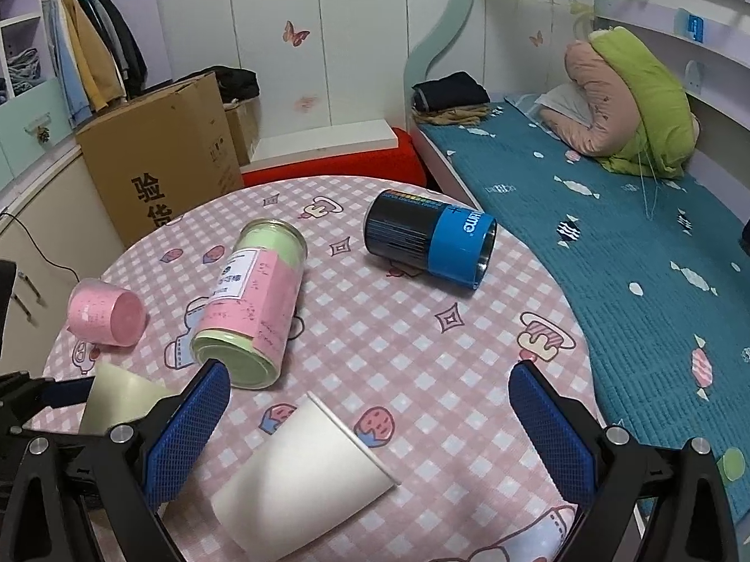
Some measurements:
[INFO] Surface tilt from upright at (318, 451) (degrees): 69°
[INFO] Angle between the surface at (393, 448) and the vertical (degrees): 90°
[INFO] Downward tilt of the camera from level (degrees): 44°
